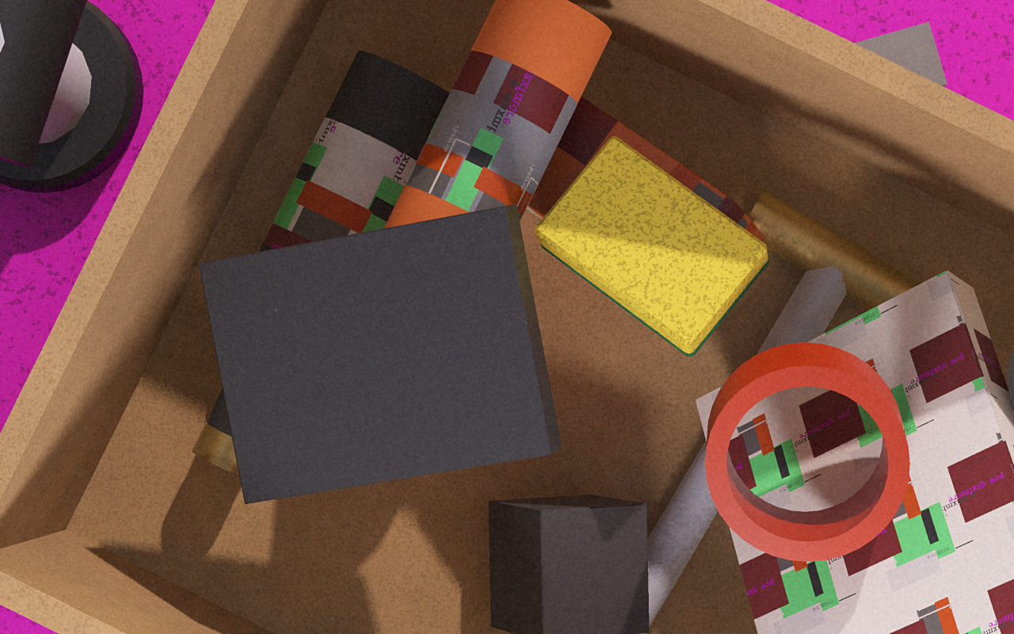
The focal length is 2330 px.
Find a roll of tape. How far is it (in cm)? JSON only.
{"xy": [815, 526], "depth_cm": 112.7}
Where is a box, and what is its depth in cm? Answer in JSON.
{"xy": [569, 565], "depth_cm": 119.0}
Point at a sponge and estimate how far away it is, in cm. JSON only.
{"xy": [652, 246], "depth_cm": 113.8}
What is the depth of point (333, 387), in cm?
111.9
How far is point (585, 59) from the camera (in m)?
1.155
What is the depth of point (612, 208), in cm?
114.6
